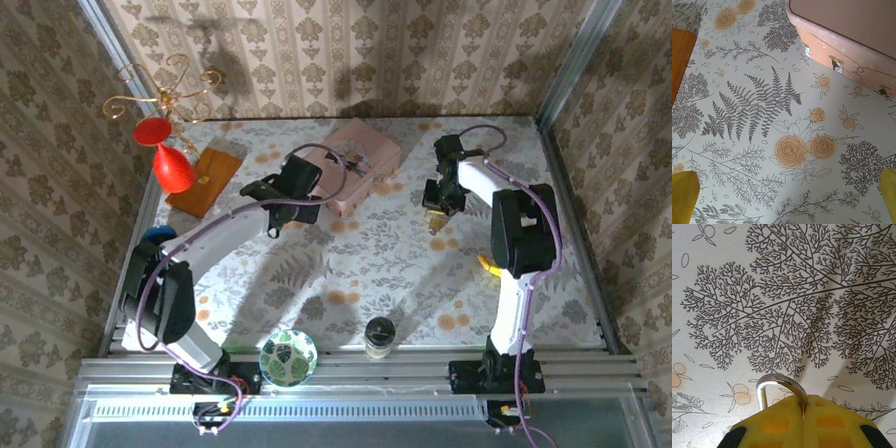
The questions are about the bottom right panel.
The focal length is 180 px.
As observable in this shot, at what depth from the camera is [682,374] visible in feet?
0.399

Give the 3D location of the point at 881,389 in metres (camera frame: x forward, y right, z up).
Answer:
(0.094, 0.053, -0.029)

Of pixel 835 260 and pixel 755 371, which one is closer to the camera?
pixel 835 260

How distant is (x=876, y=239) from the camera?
7.5cm

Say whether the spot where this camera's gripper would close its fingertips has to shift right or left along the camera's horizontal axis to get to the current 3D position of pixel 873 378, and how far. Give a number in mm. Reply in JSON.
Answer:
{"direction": "right", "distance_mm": 38}

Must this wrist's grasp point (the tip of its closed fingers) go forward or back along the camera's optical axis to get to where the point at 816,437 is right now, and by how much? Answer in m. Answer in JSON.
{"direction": "back", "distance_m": 0.037}

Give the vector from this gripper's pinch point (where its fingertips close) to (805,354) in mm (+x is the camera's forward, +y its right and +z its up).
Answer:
(6, 2, 26)

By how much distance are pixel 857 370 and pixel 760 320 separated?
0.192 feet

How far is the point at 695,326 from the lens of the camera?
109 millimetres

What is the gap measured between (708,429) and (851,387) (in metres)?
0.103

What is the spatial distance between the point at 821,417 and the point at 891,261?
0.073 metres

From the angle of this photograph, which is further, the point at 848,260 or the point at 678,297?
the point at 678,297

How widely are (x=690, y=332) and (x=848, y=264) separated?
0.094 meters

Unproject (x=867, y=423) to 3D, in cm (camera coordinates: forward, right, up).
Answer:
(6.1, 2.9, -3.1)

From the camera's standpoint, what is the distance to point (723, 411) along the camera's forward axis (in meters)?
0.123

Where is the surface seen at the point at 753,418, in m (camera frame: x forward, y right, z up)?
(0.070, -0.012, -0.031)

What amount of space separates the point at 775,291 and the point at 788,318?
0.015m

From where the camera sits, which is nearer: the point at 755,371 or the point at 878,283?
the point at 878,283

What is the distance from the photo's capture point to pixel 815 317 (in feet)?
0.300

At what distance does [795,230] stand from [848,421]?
0.272ft

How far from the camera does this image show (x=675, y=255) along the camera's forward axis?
99 mm

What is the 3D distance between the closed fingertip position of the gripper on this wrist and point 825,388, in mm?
18

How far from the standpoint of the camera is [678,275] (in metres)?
0.102

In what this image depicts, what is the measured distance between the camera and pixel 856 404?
10.0 cm

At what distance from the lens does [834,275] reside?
84 millimetres
